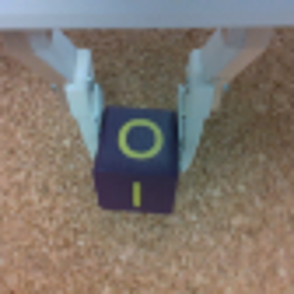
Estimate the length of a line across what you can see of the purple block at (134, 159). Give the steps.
Real size ≈ 3.5 cm
Edges: (96, 159), (176, 159)
Size in pixels = 176 - 96 = 80 px
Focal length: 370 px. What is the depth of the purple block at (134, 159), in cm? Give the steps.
Depth = focal length * real size / size in pixels = 370 * 3.5 / 80 = 16.2 cm
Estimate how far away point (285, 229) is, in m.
0.19
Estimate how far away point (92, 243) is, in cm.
18.7
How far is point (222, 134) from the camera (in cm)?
20.5
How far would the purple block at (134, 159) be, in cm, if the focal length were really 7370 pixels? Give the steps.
Depth = focal length * real size / size in pixels = 7370 * 3.5 / 80 = 322.4 cm
